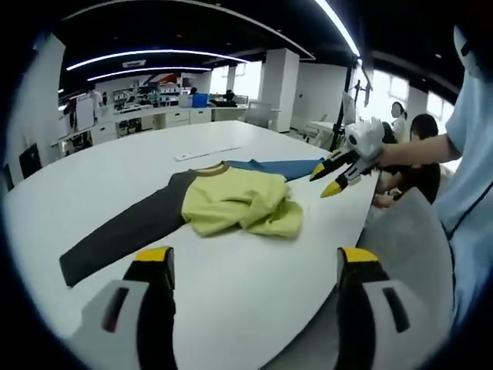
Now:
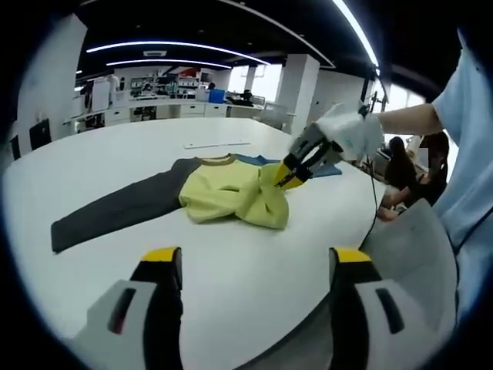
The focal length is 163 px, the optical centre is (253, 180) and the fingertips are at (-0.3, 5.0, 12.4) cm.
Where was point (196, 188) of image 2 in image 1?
[197, 202]
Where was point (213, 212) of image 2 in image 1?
[218, 224]
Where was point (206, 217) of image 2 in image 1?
[212, 230]
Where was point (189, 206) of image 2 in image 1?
[193, 221]
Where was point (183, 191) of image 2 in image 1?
[185, 207]
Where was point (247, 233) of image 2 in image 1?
[253, 243]
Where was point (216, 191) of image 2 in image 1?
[217, 203]
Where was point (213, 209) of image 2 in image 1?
[217, 221]
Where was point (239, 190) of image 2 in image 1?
[240, 199]
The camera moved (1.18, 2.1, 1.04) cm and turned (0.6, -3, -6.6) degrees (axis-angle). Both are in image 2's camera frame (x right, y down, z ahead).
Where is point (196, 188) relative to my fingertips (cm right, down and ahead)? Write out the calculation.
In image 1: (197, 202)
Lens distortion: small
Without the rotation = (197, 202) rotated by (-0.6, 3, 6.6) degrees = (204, 197)
Shift in y = 197 - 188 = 9 px, too small to triangulate
Depth ≈ 33.6 cm
Right of the camera ≈ -12.3 cm
Down from the camera ≈ 1.6 cm
From the fingertips = (right, down, depth) - fingertips = (-12.3, 1.6, 33.6) - (-0.3, 5.0, 12.4) = (-12.0, -3.4, 21.2) cm
Between the fingers? no
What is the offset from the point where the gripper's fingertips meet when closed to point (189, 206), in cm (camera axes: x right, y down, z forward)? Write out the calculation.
In image 1: (193, 221)
Lens distortion: small
Without the rotation = (193, 221) rotated by (-0.6, 3, 6.6) degrees = (198, 215)
Shift in x = 198 - 189 = 9 px, too small to triangulate
Depth ≈ 28.5 cm
Right of the camera ≈ -12.1 cm
Down from the camera ≈ 4.7 cm
From the fingertips = (right, down, depth) - fingertips = (-12.1, 4.7, 28.5) - (-0.3, 5.0, 12.4) = (-11.8, -0.3, 16.1) cm
Between the fingers? no
